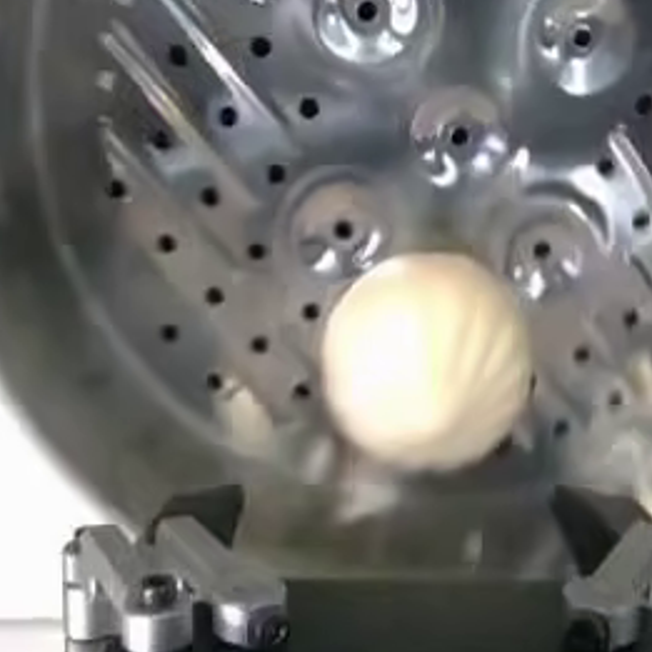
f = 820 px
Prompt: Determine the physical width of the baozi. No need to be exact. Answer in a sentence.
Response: I'd estimate 3 in.

